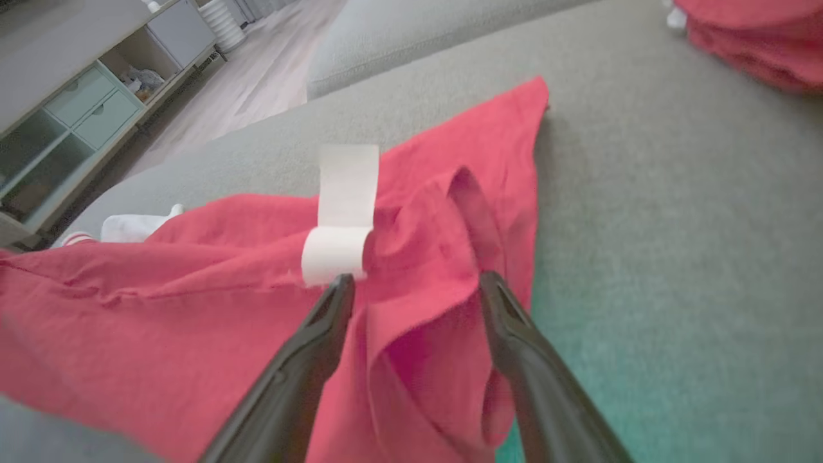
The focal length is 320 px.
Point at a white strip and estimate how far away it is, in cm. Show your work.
Pixel: (350, 161)
Edge pixels: (318, 211), (373, 220)
Size in the image = sqrt((373 - 318)^2 + (220 - 211)^2) = 56 px
Real size ≈ 2.3 cm
Depth = focal length * real size / size in the image = 320 * 2.3 / 56 = 13.1 cm
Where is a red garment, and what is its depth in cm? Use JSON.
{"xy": [146, 326], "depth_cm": 16.2}
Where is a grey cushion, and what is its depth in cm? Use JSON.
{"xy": [387, 33], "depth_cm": 46.9}
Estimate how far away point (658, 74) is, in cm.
17.4
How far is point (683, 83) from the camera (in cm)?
16.4
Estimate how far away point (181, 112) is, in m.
2.07
